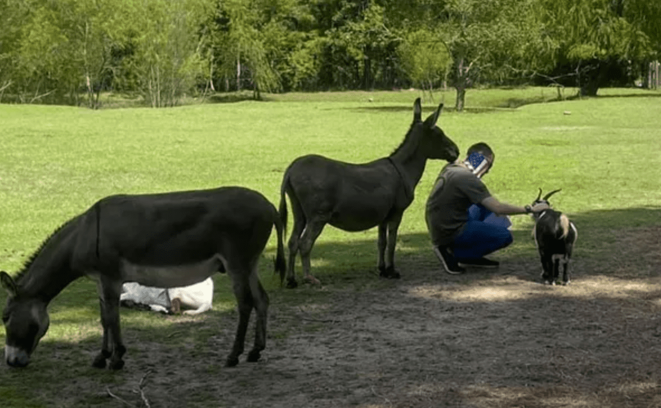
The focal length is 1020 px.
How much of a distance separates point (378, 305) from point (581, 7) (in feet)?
148

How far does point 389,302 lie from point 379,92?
197 feet

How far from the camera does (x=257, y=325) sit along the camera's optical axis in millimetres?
7480

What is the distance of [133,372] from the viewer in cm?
728

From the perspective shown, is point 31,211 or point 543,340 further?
point 31,211

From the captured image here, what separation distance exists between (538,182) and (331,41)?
172ft

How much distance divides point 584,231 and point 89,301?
273 inches

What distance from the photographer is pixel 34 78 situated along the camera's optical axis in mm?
56406

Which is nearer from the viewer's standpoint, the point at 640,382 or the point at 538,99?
the point at 640,382

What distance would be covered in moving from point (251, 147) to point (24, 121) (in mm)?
11988

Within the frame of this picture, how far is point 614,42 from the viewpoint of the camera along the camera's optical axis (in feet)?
167

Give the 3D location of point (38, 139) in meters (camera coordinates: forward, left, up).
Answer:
(27.88, 7.96, 1.75)

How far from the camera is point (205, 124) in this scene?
35.2 m

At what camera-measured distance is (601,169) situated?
21516 millimetres

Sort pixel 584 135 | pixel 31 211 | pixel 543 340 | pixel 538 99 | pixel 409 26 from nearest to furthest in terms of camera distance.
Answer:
pixel 543 340, pixel 31 211, pixel 584 135, pixel 409 26, pixel 538 99

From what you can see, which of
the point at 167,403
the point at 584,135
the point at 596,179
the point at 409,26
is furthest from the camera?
the point at 409,26

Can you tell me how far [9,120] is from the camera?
117 ft

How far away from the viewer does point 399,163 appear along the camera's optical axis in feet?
35.3

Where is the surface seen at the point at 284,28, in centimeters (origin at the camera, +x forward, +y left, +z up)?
(7162, 325, 1225)

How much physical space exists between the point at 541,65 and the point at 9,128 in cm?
3137

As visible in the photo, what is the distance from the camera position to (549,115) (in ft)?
125

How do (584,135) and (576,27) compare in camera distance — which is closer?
(584,135)

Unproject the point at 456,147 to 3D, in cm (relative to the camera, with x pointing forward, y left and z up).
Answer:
(1117, -138, 61)
